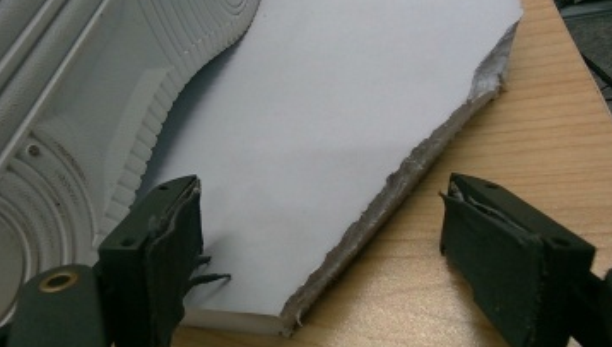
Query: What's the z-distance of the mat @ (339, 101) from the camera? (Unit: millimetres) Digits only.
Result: 134
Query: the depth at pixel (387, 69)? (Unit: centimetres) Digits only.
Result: 13.6
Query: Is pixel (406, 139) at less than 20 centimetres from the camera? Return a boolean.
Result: True
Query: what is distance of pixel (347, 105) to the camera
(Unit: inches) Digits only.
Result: 5.2
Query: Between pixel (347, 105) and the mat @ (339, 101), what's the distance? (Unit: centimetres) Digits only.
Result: 0.4
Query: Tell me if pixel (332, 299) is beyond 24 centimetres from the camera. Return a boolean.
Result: False
